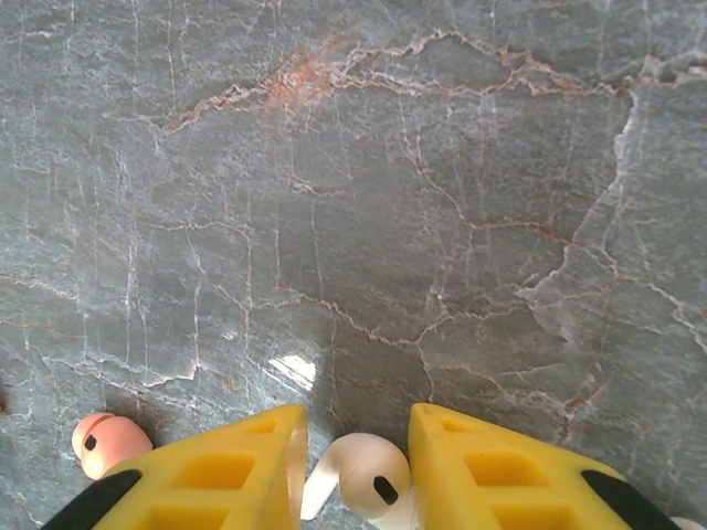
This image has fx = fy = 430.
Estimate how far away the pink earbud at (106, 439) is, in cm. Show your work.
Real span ≈ 1.7 cm
Endpoints: (76, 456), (136, 424)
Apparent span = √((136 - 76)² + (456 - 424)²) = 68 px
Distance = focal length × real span / apparent span = 430 × 1.7 / 68 = 10.8 cm
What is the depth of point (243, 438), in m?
0.073
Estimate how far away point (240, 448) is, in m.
0.070
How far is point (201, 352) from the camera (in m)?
0.108
